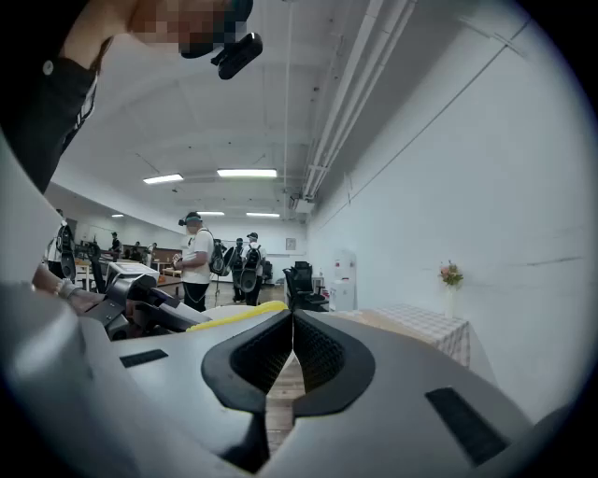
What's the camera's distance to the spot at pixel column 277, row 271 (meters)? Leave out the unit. 5.231
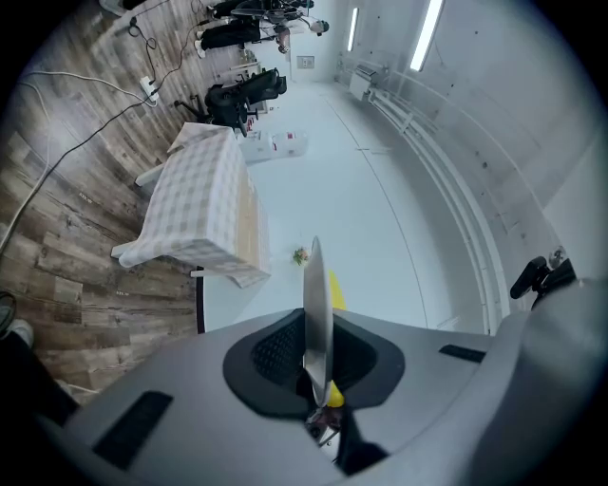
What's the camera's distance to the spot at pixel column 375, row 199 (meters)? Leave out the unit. 1.545
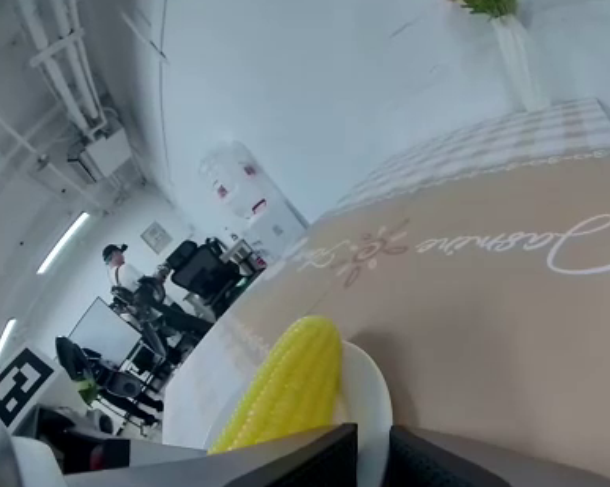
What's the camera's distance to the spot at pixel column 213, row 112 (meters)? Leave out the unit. 1.509
